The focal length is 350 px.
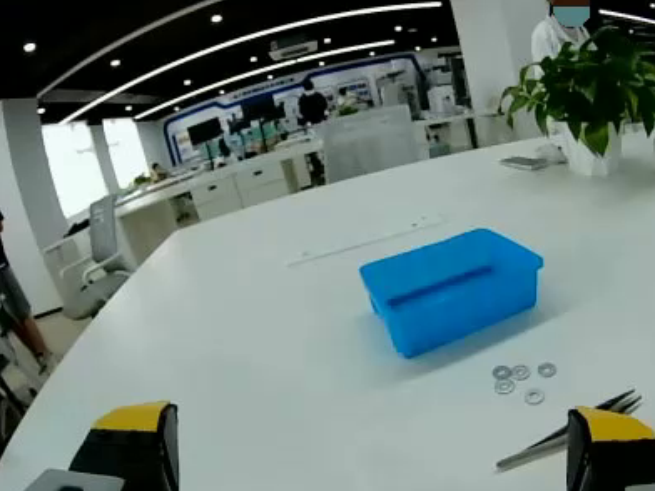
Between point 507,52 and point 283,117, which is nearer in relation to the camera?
point 507,52

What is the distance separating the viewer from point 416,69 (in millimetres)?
4724

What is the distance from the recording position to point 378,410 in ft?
0.872

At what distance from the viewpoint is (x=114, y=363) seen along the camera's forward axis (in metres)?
0.436

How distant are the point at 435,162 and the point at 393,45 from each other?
4657 millimetres

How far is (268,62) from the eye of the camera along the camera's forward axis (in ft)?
16.033

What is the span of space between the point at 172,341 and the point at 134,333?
0.112 metres

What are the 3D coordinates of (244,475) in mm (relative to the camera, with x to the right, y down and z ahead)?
(-72, 181, 233)

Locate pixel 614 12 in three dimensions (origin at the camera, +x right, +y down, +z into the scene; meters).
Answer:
(3.946, -3.410, 2.932)

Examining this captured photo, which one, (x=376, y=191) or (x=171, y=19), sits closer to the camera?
(x=376, y=191)

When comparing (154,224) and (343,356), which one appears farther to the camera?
(154,224)

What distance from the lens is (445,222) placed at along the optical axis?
0.592 metres

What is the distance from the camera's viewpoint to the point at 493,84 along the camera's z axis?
2.840 meters

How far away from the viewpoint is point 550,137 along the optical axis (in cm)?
73.4

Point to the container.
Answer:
[453, 283]

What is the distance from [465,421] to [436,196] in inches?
23.14

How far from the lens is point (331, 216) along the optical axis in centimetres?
79.9

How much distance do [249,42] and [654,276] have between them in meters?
5.618
